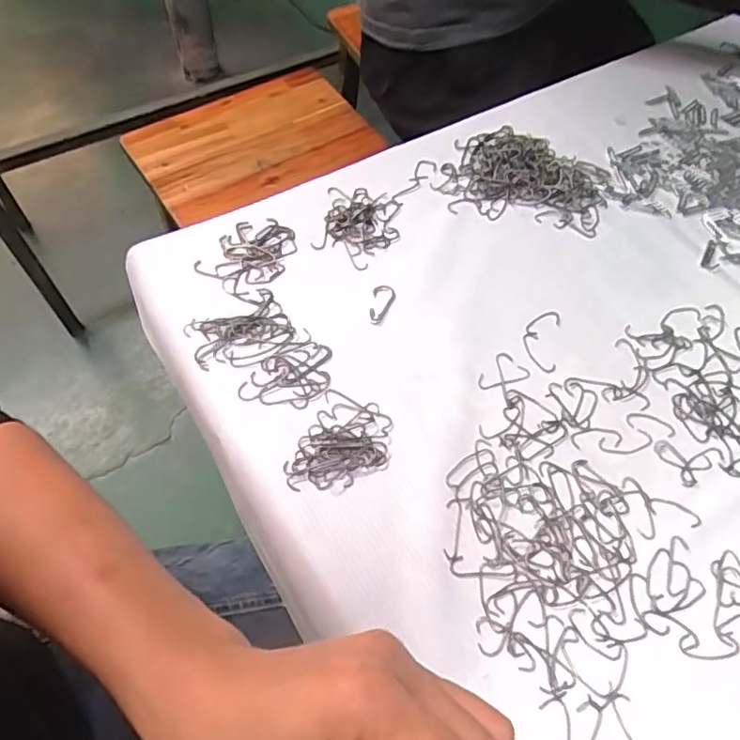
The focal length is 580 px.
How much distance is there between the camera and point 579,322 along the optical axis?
0.464 metres

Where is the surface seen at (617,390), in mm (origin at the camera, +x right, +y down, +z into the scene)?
(184, 15, 435)

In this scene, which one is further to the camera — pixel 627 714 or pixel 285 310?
pixel 285 310

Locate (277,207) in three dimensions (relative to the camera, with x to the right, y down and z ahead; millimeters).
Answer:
(-79, -139, 496)

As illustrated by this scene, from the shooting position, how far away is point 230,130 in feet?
2.589

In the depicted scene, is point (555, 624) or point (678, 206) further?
point (678, 206)

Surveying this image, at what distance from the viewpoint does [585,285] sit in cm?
48.3

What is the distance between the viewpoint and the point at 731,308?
0.479 metres

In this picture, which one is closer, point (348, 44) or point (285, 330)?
point (285, 330)

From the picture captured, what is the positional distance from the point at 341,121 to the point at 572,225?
426 mm

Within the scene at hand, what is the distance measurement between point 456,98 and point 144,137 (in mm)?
416

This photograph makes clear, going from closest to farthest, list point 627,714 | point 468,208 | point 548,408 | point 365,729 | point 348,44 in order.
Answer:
point 365,729 < point 627,714 < point 548,408 < point 468,208 < point 348,44

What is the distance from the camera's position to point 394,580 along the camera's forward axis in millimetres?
356

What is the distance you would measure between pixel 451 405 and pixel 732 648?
225 millimetres

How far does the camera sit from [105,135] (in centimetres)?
120.2

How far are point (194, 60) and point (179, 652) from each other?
1863 millimetres

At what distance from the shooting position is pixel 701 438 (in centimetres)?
41.9

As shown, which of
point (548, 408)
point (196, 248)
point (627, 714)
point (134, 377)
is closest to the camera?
point (627, 714)

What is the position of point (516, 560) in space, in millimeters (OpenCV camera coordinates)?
(92, 120, 369)

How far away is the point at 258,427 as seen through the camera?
1.308 ft

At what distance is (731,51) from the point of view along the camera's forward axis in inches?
25.78

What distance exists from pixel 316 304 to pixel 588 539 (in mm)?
253

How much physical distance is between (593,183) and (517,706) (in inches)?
17.12
